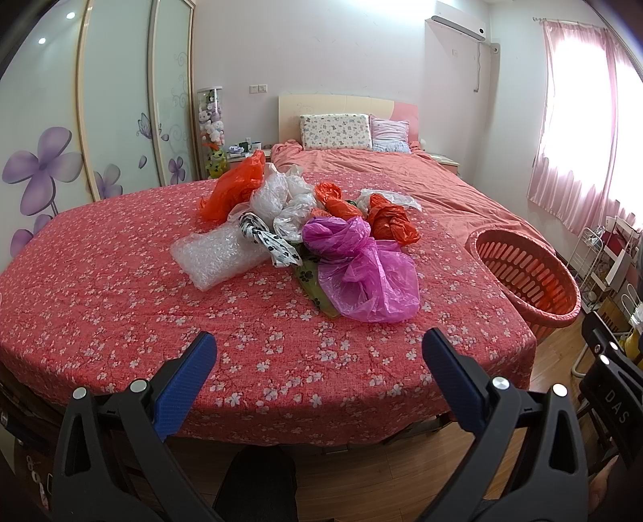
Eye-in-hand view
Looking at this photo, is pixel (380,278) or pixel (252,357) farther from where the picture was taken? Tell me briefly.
Between pixel (252,357) and pixel (380,278), the one that lies farther from the camera is pixel (380,278).
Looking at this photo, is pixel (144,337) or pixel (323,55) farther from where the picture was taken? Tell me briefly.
Between pixel (323,55) and pixel (144,337), the one that lies farther from the camera is pixel (323,55).
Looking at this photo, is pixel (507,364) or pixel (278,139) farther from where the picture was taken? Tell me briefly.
Between pixel (278,139) and pixel (507,364), the one that lies farther from the camera is pixel (278,139).
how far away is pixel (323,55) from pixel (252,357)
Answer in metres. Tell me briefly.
Going straight from pixel (252,357) to pixel (323,55) covers 2.725 m.
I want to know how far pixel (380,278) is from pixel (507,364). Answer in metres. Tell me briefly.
The straight-line distance between pixel (380,278) and pixel (507,364) is 0.187 m.
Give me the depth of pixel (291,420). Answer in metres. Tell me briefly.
Seen from the camera, pixel (291,420) lies at a depth of 0.173 m.
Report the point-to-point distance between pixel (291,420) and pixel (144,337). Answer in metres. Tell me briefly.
The straight-line distance between pixel (291,420) and pixel (144,337) is 0.169 m.
